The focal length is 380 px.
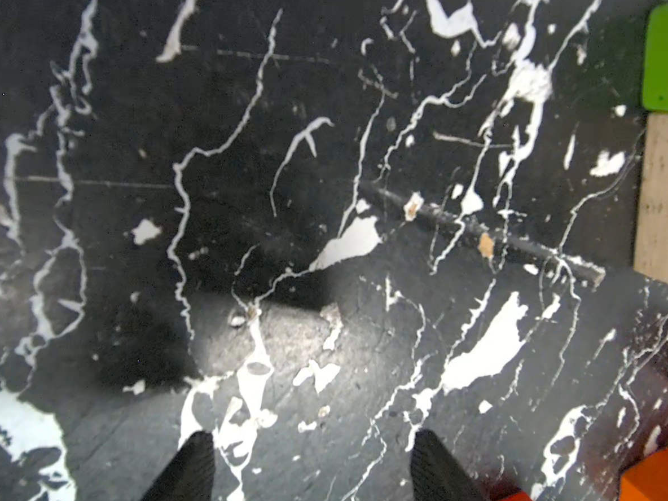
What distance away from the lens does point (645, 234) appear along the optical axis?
0.149 metres

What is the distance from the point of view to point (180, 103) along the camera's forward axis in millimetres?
85

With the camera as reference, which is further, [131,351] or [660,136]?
[660,136]

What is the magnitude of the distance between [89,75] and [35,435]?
87mm

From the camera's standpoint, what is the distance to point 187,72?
0.083 meters

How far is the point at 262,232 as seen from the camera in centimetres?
10.1

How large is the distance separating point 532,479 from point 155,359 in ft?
0.586

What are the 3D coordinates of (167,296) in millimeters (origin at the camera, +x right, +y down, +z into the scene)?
(-44, 11, 98)

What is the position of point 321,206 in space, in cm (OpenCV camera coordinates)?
(-0.4, -1.1, 10.4)

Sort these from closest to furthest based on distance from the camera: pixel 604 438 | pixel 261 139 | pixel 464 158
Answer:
pixel 261 139
pixel 464 158
pixel 604 438

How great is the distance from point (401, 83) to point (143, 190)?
0.071 m

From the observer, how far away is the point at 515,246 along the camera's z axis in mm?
134

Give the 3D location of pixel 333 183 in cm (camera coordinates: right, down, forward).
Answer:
(0.0, -1.7, 10.4)

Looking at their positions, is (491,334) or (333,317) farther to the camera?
(491,334)

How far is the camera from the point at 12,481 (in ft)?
0.325

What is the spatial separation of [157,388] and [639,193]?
0.178 meters

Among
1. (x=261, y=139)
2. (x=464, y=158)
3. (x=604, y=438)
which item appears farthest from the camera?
(x=604, y=438)

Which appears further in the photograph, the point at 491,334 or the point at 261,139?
the point at 491,334

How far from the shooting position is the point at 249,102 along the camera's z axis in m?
0.090

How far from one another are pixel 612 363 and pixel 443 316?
101 mm

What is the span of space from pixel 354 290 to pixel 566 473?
0.523 ft

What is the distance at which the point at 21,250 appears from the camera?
83 millimetres

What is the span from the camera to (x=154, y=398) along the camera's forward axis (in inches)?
4.15
